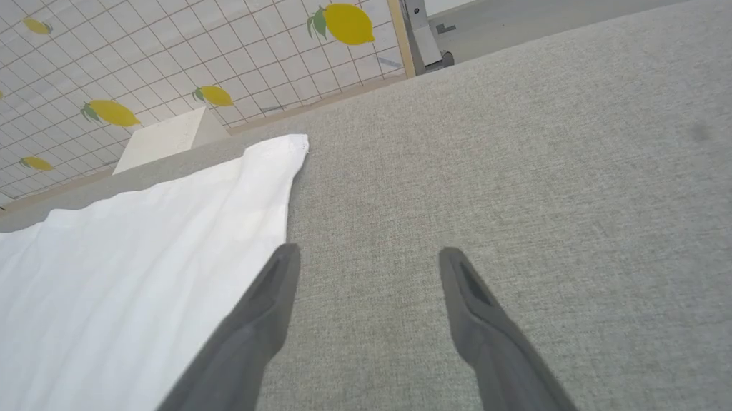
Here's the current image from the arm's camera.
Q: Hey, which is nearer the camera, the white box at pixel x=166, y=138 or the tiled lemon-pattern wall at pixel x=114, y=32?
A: tiled lemon-pattern wall
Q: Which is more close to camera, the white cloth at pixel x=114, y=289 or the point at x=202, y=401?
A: point at x=202, y=401
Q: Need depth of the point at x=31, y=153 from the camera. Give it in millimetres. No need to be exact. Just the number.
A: 920
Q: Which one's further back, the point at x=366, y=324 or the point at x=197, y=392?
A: point at x=366, y=324
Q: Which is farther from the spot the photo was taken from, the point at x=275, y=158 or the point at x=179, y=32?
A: point at x=179, y=32
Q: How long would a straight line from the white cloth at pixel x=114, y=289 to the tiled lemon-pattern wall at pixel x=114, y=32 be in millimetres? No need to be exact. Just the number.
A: 698
